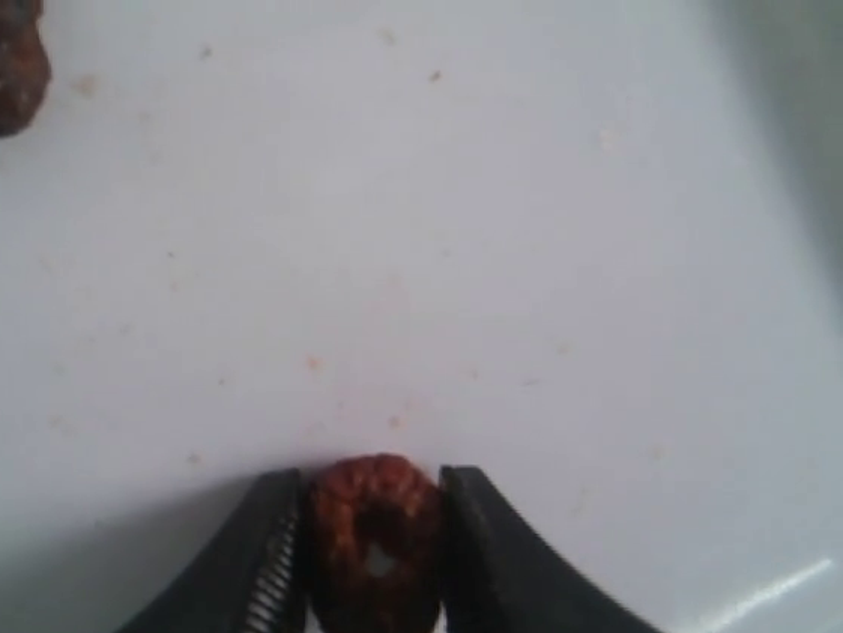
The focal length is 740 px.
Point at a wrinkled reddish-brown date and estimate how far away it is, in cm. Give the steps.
Pixel: (373, 507)
Edges: (307, 560), (439, 560)
Size in pixels = 439 - 307 = 132 px
Real size ≈ 1.9 cm
Depth = focal length · real size / size in pixels = 740 · 1.9 / 132 = 10.7 cm
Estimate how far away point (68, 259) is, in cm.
10.7
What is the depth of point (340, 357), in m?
0.117
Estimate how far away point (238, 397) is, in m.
0.117
